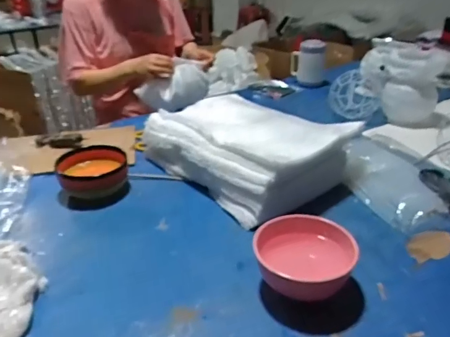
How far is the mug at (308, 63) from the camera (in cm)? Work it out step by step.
Endpoints: (312, 39), (309, 86)
True size ≈ 17.0 cm
Apparent size = √((312 - 309)² + (86 - 39)²) = 47 px
Focal length ≈ 410 px
Depth = focal length · true size / apparent size = 410 · 17.0 / 47 = 148.3 cm
